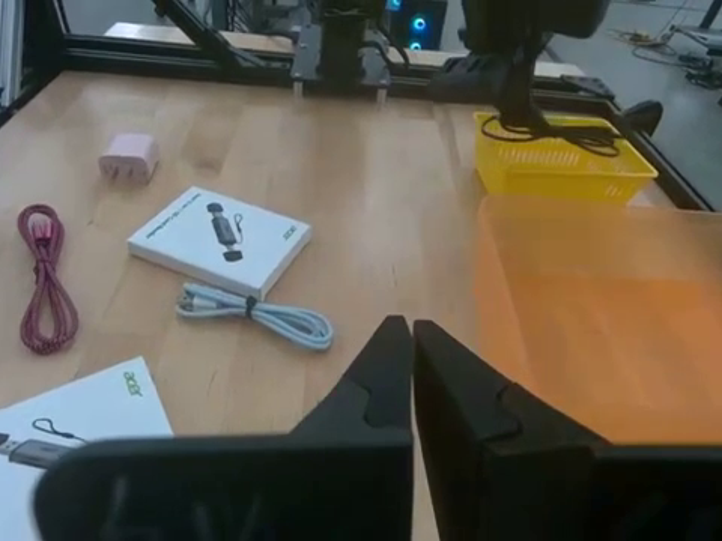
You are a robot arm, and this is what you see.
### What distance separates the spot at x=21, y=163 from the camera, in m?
0.457m

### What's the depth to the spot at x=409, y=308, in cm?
36.9cm

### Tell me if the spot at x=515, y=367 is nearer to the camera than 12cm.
no

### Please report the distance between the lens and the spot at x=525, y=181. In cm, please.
43.9cm

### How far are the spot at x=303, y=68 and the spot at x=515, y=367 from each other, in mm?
481mm

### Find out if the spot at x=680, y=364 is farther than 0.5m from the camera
no

